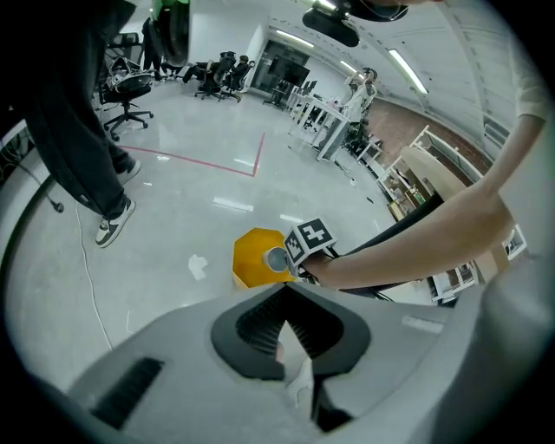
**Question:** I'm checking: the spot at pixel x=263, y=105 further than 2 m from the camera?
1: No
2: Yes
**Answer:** 2

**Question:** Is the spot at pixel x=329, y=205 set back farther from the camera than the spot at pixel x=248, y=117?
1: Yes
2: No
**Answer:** 2

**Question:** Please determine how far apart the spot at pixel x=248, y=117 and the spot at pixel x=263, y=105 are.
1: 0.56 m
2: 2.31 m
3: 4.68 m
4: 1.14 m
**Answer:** 2

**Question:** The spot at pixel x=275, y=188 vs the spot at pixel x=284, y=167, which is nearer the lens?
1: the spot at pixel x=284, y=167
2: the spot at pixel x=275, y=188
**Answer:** 2

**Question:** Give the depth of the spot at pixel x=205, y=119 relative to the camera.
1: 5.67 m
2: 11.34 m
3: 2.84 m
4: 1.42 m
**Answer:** 4

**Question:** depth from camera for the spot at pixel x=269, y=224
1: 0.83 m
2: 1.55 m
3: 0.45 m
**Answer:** 1

